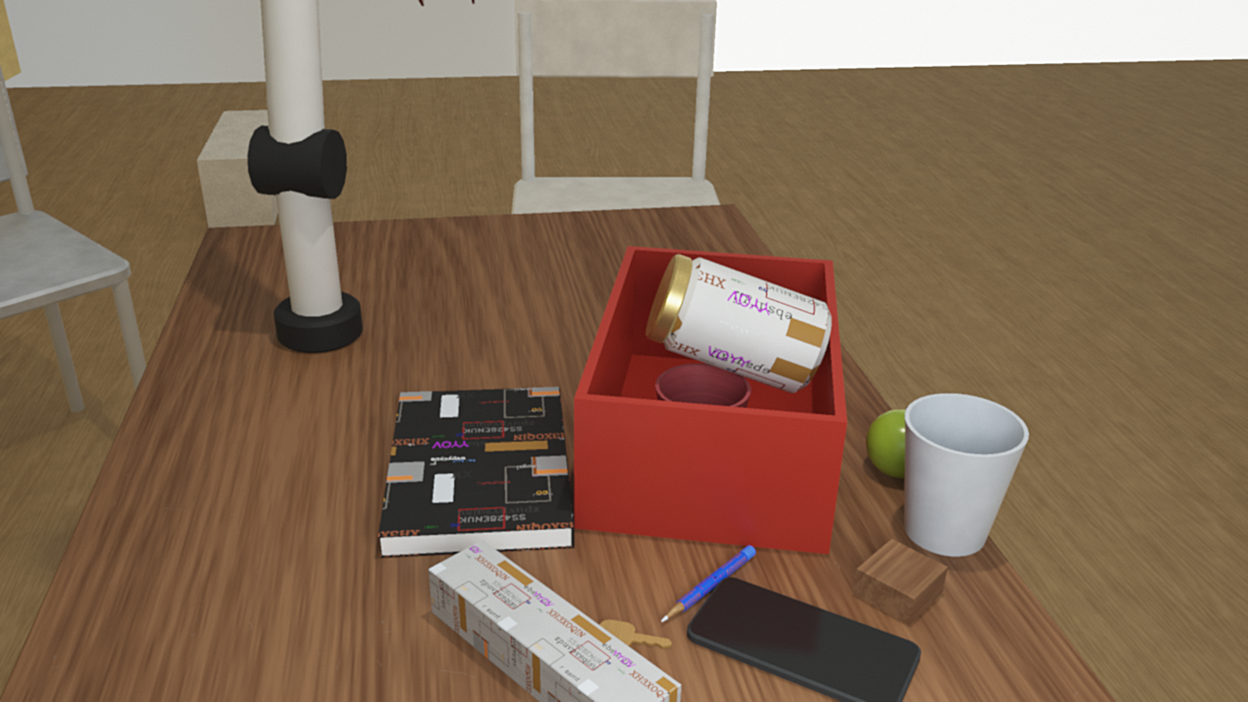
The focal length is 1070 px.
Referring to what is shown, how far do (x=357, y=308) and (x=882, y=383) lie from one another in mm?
1670

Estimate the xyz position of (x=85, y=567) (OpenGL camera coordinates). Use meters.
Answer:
(-0.402, -0.161, -0.798)

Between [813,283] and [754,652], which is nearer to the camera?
[754,652]

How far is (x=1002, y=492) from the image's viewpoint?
802mm

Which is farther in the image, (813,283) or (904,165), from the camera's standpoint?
(904,165)

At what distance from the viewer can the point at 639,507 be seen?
831mm

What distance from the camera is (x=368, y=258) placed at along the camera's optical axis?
131.7 centimetres

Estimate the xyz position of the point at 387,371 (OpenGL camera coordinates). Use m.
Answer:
(-0.237, -0.020, -1.069)

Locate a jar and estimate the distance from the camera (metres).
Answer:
[739, 323], 0.863 metres

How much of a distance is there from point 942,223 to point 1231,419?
4.079 ft

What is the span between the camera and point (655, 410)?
0.788 meters

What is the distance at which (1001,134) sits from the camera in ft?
14.317

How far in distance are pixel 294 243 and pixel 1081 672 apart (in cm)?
78.9

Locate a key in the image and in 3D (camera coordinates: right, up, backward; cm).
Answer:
[630, 635], at (0.5, -19.7, -74.0)

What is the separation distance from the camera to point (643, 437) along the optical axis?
801 mm

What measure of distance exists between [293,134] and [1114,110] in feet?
14.927

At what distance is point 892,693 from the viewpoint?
0.691m

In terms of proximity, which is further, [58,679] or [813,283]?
[813,283]

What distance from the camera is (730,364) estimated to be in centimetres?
88.4
